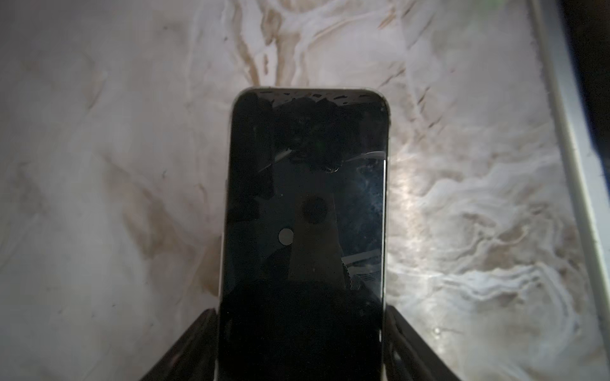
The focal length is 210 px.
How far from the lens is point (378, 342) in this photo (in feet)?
0.265

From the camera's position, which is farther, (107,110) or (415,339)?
(107,110)

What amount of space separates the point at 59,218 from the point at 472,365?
0.691 feet

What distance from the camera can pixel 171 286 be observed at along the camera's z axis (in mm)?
106

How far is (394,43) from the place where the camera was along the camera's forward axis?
0.324ft

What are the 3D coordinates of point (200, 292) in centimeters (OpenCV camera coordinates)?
(-4.9, 4.2, 10.5)

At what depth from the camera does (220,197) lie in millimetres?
105

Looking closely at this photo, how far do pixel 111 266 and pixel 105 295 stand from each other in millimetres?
14

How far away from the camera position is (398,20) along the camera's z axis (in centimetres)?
9.9

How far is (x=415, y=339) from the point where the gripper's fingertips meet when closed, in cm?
4.6

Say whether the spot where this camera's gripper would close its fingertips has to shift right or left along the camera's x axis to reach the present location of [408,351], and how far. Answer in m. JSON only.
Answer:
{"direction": "right", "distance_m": 0.035}

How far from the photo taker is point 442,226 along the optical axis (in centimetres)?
9.6

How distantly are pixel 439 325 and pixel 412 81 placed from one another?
10.3 cm

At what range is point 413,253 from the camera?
3.81 inches

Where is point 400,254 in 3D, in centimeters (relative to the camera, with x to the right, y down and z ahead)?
(4.5, 2.3, 9.7)

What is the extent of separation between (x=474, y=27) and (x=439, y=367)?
0.420ft

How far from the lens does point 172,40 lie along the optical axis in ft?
0.354

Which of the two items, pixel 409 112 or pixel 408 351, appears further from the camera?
pixel 409 112

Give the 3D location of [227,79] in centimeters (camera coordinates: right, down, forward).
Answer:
(-3.6, -5.5, 10.5)

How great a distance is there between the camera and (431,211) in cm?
9.6

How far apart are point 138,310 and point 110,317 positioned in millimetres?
16

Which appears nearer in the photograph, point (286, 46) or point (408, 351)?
point (408, 351)

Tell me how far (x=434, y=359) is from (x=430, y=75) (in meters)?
0.105

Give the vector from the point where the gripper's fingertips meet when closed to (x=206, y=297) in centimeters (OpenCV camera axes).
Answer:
(-4.5, -0.7, 1.0)

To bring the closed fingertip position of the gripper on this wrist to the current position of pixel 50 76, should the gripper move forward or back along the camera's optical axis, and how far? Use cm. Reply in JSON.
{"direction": "forward", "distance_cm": 1.9}
